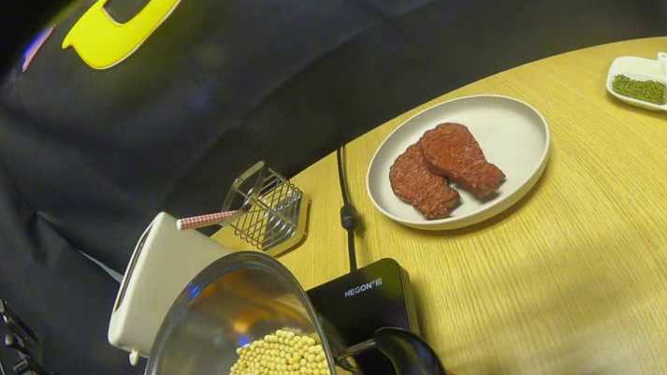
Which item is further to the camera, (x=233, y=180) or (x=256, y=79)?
(x=233, y=180)

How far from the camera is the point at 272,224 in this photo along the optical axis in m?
0.40

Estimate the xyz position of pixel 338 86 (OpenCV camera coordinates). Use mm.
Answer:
(0, -189, 469)

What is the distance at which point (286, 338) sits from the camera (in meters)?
0.19

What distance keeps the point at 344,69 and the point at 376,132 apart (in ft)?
0.43

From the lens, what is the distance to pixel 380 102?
48.0cm

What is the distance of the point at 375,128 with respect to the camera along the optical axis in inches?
19.48

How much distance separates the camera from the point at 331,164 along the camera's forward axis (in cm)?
49.8

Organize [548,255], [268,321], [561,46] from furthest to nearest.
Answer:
[561,46] → [268,321] → [548,255]

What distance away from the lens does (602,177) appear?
18.0 centimetres

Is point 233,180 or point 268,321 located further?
point 233,180

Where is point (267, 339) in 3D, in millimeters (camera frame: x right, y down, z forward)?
(-58, 128, 201)

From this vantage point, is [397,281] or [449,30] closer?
[397,281]

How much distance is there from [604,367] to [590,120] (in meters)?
0.28

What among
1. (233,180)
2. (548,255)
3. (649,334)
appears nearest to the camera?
(649,334)

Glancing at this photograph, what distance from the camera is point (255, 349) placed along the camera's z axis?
0.666ft

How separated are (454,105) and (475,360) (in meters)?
0.33

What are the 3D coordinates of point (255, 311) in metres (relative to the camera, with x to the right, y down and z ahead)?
(-0.064, 0.103, 0.208)

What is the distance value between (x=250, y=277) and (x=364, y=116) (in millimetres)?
379

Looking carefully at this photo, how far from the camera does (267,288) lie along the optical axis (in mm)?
194

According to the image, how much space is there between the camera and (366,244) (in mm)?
312

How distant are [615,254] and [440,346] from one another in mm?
154

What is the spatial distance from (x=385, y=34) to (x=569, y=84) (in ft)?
0.89
